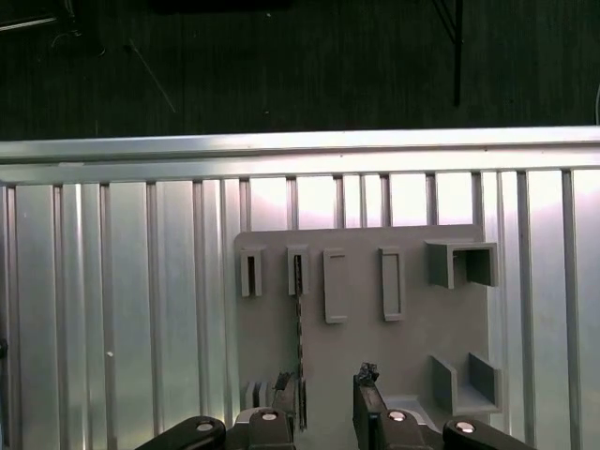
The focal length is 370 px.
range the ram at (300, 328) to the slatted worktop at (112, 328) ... 0.159 metres
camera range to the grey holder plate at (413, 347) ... 0.308 metres
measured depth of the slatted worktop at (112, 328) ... 0.311 metres
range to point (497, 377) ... 0.270 metres
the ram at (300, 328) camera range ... 0.300 metres
